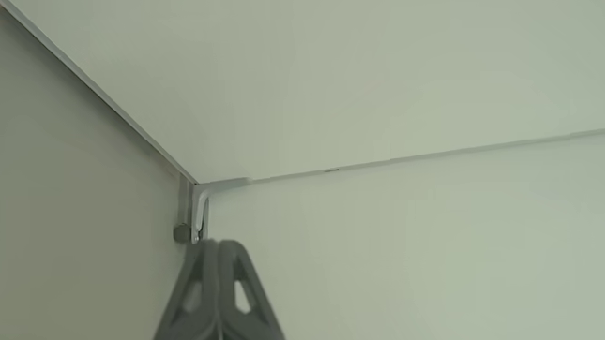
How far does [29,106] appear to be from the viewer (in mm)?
757

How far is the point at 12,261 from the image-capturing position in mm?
646

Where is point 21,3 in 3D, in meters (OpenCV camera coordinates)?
(-0.458, -0.277, 0.694)

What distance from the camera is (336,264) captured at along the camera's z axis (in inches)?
41.72

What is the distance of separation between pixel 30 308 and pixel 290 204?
25.33 inches

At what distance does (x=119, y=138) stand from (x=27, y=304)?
445 mm

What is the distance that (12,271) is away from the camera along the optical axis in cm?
64.2

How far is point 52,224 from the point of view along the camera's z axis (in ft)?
2.44

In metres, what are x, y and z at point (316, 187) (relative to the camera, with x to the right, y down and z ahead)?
(0.034, 0.047, 1.153)

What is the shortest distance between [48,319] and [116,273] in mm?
200

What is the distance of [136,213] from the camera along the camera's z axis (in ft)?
3.27

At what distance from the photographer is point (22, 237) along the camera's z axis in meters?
0.68

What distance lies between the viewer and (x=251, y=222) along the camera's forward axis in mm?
1165

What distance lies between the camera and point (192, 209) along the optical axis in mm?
1213

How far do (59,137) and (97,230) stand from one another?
0.20 m

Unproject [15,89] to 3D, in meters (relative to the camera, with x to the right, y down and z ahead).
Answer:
(-0.489, -0.139, 0.727)
